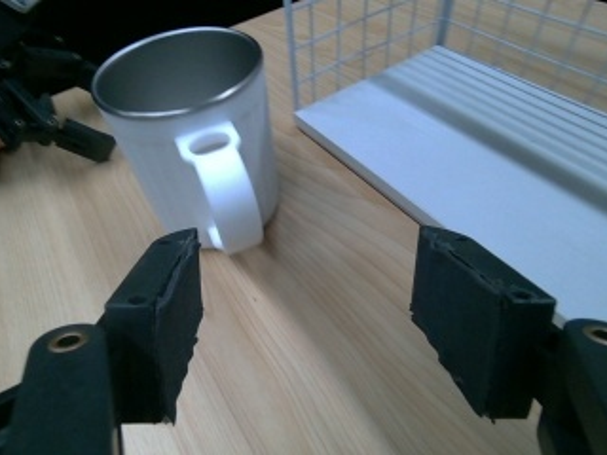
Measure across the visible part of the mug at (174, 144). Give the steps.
Real size ≈ 7.6 cm
Edges: (122, 151), (270, 133)
Apparent size = √((270 - 122)² + (151 - 133)²) = 149 px
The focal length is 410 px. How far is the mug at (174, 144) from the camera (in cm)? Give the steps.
Distance from the camera = focal length × real size / apparent size = 410 × 7.6 / 149 = 20.9 cm
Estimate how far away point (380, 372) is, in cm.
19.5
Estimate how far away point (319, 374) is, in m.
0.198
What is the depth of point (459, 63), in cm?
33.4
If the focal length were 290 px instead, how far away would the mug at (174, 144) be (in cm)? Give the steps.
Distance from the camera = focal length × real size / apparent size = 290 × 7.6 / 149 = 14.8 cm
